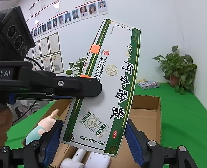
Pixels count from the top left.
<question>Estimate the camera's range to the white gadgets at (88, 167).</question>
<answer>25 centimetres</answer>
<question>Distance from the spot at (132, 145) to the spot at (130, 80)?</question>
<answer>7 centimetres</answer>
<question>Depth of the spot at (98, 126) from the viewer?</question>
<answer>10 centimetres</answer>
<question>What's the distance from my viewpoint to the spot at (121, 56)?</question>
<answer>14 centimetres</answer>
<question>Compare the spot at (126, 163) with the spot at (129, 49): which one is closer to the camera?</question>
<answer>the spot at (129, 49)</answer>
<question>Guess how far the spot at (132, 145) is from the lens.</question>
<answer>9 centimetres</answer>
<question>Which sits closer to the camera, the cardboard box at (151, 122) or the spot at (104, 76), in this frame?</question>
<answer>the spot at (104, 76)</answer>
